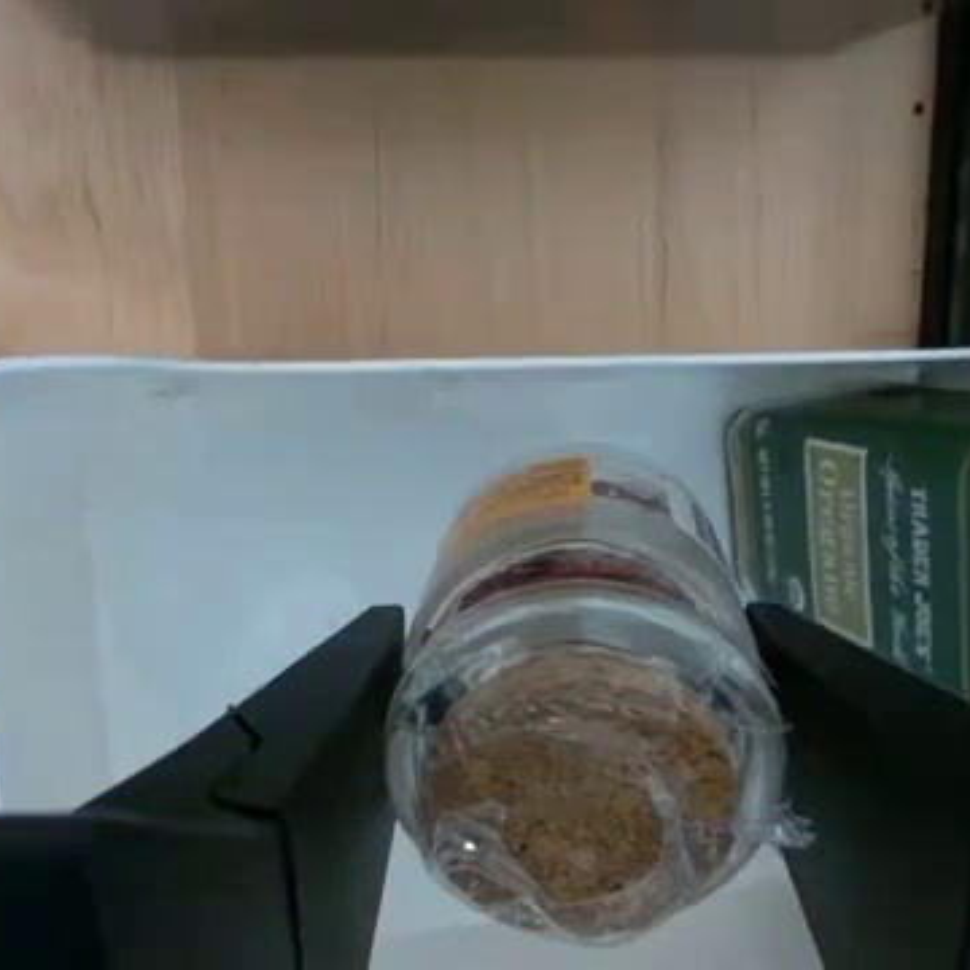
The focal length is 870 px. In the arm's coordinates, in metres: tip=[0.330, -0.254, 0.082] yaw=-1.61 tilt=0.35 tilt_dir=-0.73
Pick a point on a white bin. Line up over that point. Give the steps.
White bin: pixel (130, 513)
Spot straight below the gripper: (568, 636)
Offset right in the image ≈ -0.063 m
Offset up in the image ≈ 0.008 m
Image right, in the arm's axes = (cos(yaw), sin(yaw)) = (cos(-1.61), sin(-1.61)) = (-0.039, -0.999)
Image up, in the arm's axes = (-sin(yaw), cos(yaw)) = (0.999, -0.039)
Move = offset right × image right + offset up × image up = -0.063 × (-0.039, -0.999) + 0.008 × (0.999, -0.039) = (0.010, 0.063) m
Goal = tip + move = (0.330, -0.254) + (0.010, 0.063) = (0.340, -0.191) m
Length of the move = √(0.010² + 0.063²) = 0.064 m
Lined up before moving (within 0.02 m)? 0.064 ≥ 0.02, so no
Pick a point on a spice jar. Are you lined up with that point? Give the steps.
Spice jar: pixel (580, 707)
Spot straight below the gripper: (568, 636)
Offset right in the image ≈ -0.008 m
Offset up in the image ≈ 0.001 m
Image right, in the arm's axes = (cos(yaw), sin(yaw)) = (cos(-1.61), sin(-1.61)) = (-0.039, -0.999)
Image up, in the arm's axes = (-sin(yaw), cos(yaw)) = (0.999, -0.039)
Move = offset right × image right + offset up × image up = -0.008 × (-0.039, -0.999) + 0.001 × (0.999, -0.039) = (0.001, 0.008) m
Goal = tip + move = (0.330, -0.254) + (0.001, 0.008) = (0.331, -0.246) m
Length of the move = √(0.001² + 0.008²) = 0.008 m
Lined up (within 0.02 m)? 0.008 < 0.02, so yes
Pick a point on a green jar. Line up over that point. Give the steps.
Green jar: pixel (912, 551)
Spot straight below the gripper: (568, 636)
Offset right in the image ≈ 0.056 m
Offset up in the image ≈ 0.008 m
Image right, in the arm's axes = (cos(yaw), sin(yaw)) = (cos(-1.61), sin(-1.61)) = (-0.039, -0.999)
Image up, in the arm's axes = (-sin(yaw), cos(yaw)) = (0.999, -0.039)
Move = offset right × image right + offset up × image up = 0.056 × (-0.039, -0.999) + 0.008 × (0.999, -0.039) = (0.006, -0.056) m
Goal = tip + move = (0.330, -0.254) + (0.006, -0.056) = (0.336, -0.310) m
Length of the move = √(0.006² + (-0.056)²) = 0.056 m
Lined up before moving (within 0.02 m)? 0.056 ≥ 0.02, so no
